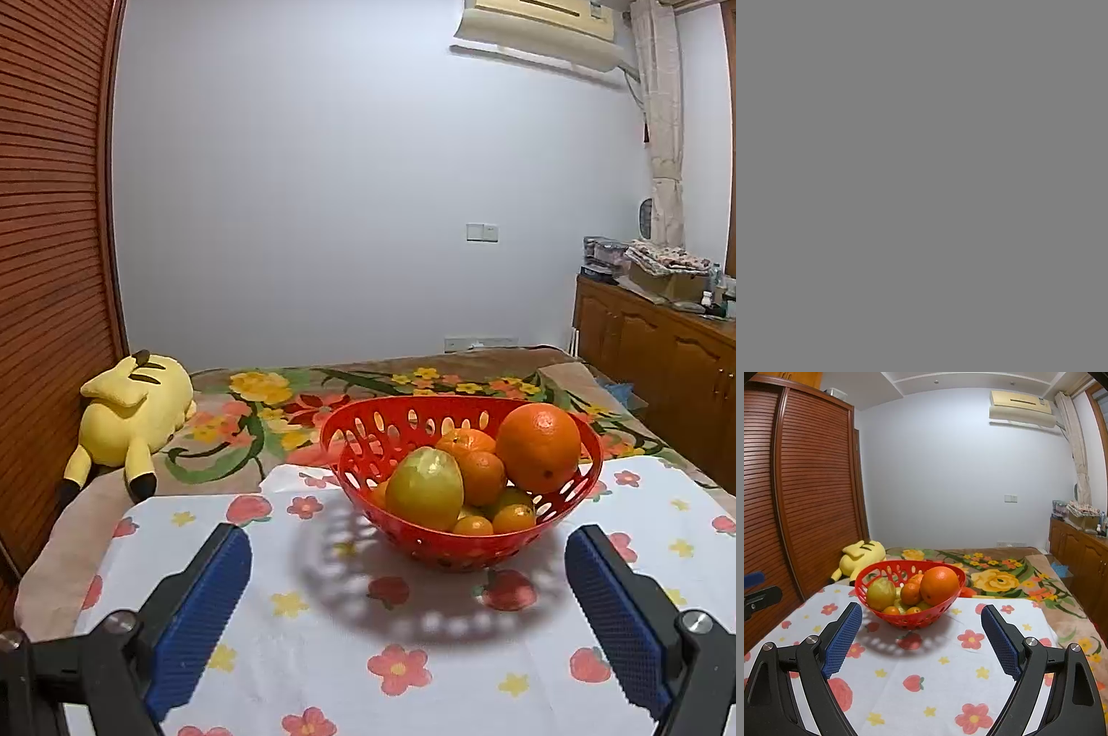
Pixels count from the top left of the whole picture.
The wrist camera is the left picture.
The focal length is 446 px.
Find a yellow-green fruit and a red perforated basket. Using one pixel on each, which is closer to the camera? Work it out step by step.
Yellow-green fruit: pixel (426, 487), depth ~ 31.0 cm
Red perforated basket: pixel (355, 434), depth ~ 43.0 cm
Compare the depths: 31.0 < 43.0
Answer: yellow-green fruit
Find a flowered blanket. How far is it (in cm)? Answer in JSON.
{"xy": [269, 396], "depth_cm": 129.1}
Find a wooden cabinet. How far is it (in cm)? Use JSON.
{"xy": [704, 375], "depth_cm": 144.1}
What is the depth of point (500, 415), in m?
0.48
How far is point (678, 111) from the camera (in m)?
1.56
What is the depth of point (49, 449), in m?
0.69
